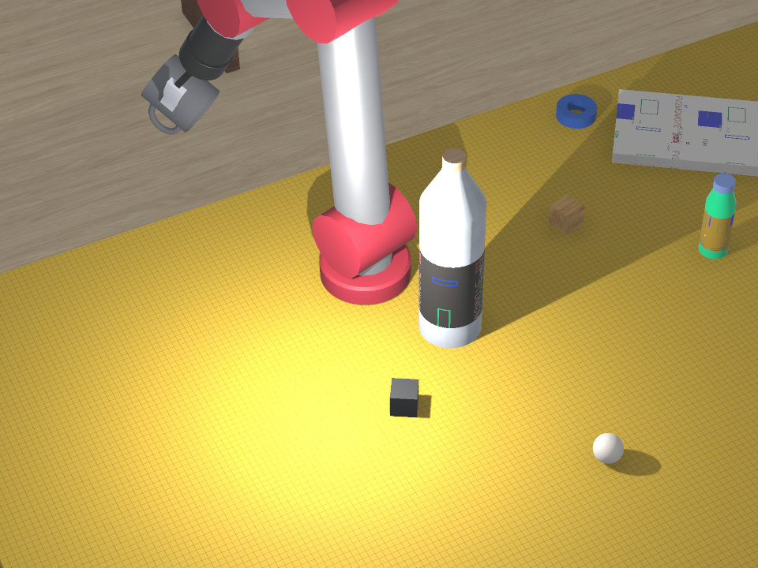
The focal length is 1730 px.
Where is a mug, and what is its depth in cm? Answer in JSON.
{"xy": [187, 103], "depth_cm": 262.1}
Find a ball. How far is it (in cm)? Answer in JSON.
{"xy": [608, 448], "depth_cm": 222.3}
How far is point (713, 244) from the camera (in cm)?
250.2
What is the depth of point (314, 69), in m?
4.071
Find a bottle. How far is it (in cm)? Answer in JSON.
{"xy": [718, 218], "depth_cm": 246.6}
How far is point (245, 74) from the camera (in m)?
4.061
